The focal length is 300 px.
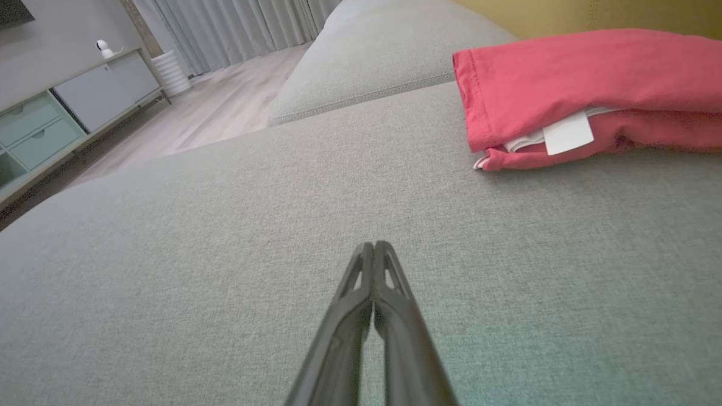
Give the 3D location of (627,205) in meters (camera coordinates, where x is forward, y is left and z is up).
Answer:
(0.171, -0.160, -0.001)

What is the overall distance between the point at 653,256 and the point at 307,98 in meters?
0.589

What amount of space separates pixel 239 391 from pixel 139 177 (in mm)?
386

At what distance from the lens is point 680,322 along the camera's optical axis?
121 millimetres

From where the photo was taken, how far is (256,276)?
20.4 centimetres

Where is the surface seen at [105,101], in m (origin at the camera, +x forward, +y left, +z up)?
(2.211, 1.846, 0.732)

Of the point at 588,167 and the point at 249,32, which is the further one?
the point at 249,32

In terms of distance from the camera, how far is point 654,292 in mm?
133

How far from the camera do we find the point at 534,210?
185 millimetres

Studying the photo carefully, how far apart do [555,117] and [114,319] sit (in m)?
0.338

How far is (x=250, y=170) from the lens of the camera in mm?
322

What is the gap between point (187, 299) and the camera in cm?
20.7

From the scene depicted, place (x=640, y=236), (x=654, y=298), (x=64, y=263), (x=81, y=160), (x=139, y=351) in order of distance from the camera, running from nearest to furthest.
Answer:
(x=654, y=298)
(x=640, y=236)
(x=139, y=351)
(x=64, y=263)
(x=81, y=160)

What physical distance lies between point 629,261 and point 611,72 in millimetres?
123

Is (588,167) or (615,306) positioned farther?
(588,167)

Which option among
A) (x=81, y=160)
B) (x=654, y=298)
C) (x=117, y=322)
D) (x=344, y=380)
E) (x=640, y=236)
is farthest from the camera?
(x=81, y=160)

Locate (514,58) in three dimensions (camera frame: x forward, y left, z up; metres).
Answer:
(0.259, -0.131, 0.123)

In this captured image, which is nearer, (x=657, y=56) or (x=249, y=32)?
(x=657, y=56)

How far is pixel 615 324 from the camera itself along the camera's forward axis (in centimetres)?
12.9

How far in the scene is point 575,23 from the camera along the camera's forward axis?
0.490 m

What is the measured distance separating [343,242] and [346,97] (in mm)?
446

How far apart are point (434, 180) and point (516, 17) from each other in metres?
0.657

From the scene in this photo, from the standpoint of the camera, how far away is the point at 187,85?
10.417 feet
